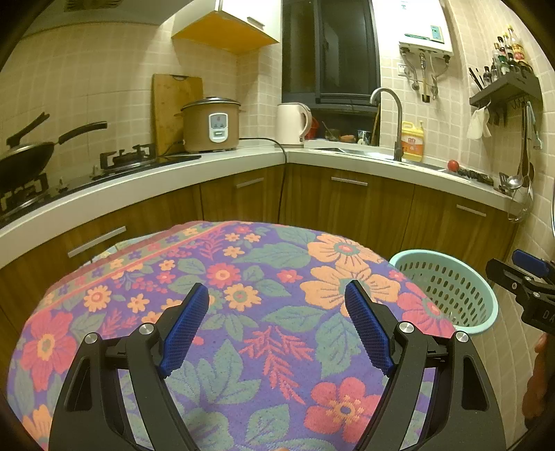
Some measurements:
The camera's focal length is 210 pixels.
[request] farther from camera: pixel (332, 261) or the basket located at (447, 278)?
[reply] The basket located at (447, 278) is further.
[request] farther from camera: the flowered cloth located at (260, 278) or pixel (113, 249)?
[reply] Pixel (113, 249) is further.
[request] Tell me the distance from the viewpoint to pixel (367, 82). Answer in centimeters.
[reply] Around 105.7 cm.
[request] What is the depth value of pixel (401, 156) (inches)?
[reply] Approximately 37.1 in.
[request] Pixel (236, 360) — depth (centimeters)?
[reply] Pixel (236, 360) sits about 16.1 cm away.
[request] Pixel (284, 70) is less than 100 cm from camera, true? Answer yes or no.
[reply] no
